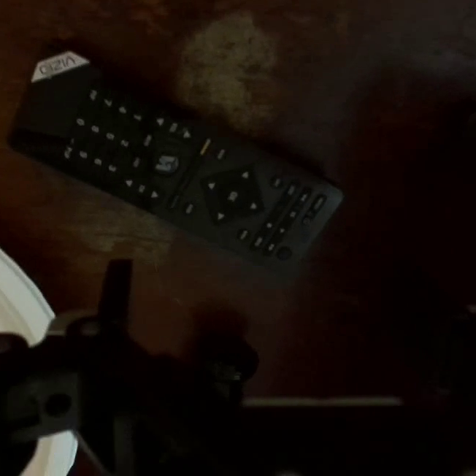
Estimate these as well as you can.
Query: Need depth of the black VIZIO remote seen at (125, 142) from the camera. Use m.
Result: 0.256 m.
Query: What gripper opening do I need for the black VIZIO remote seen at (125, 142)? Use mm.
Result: 52 mm.
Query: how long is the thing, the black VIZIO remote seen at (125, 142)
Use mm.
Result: 163 mm.
